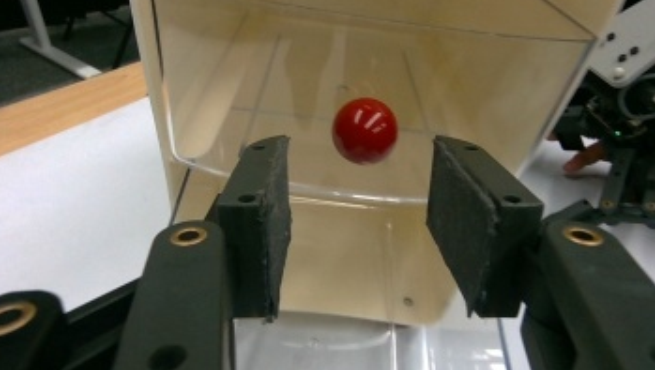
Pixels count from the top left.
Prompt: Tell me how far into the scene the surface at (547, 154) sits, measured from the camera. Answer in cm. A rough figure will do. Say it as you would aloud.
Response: Thirty-eight centimetres

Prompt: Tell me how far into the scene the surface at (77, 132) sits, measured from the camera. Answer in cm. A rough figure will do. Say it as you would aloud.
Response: Thirty-two centimetres

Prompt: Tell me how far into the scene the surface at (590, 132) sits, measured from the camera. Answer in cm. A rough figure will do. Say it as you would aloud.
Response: Twenty-nine centimetres

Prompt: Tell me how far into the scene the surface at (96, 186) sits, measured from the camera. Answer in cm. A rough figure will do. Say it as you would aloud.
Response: Twenty-eight centimetres

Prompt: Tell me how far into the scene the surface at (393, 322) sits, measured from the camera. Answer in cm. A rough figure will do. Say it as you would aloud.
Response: Twenty-one centimetres

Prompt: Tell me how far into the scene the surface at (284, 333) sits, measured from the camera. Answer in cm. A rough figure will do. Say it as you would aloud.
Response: Twenty-one centimetres

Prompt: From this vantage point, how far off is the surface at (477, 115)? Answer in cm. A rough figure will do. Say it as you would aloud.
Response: Nineteen centimetres

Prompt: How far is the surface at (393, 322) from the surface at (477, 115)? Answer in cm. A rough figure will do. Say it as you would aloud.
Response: Eleven centimetres

